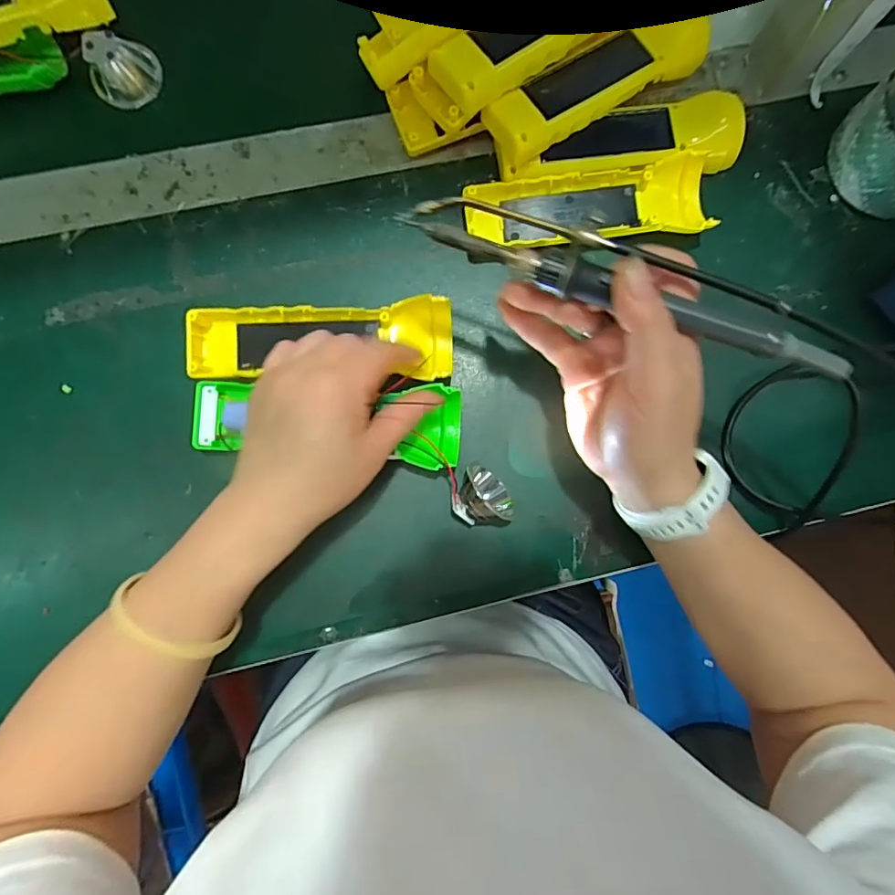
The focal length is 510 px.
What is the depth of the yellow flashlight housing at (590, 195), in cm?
34.3
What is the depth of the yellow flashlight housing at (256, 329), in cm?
32.6
